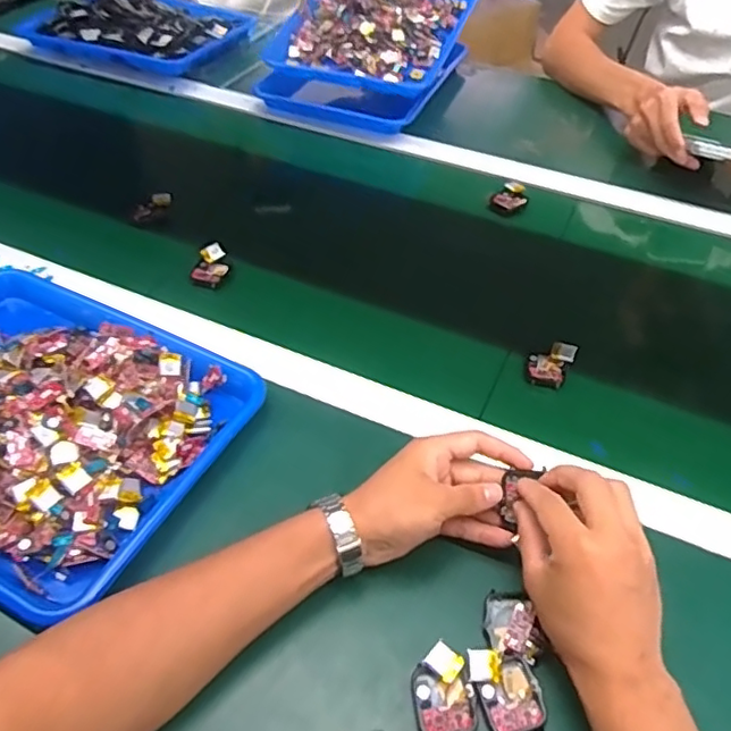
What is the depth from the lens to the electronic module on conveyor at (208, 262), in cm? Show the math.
Edge pixels: (219, 242), (200, 286)
Physical size parallel to the image plane ≈ 5.2 cm
Size in the image = sqrt((219 - 200)^2 + (286 - 242)^2) = 48 px
Focal length ≈ 650 px
Depth = focal length * physical size / size in the image = 650 * 5.2 / 48 = 70.4 cm
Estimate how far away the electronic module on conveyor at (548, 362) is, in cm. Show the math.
Edge pixels: (525, 360), (574, 360)
Physical size parallel to the image plane ≈ 4.7 cm
Size in the image = 574 - 525 = 49 px
Depth = focal length * physical size / size in the image = 650 * 4.7 / 49 = 62.3 cm
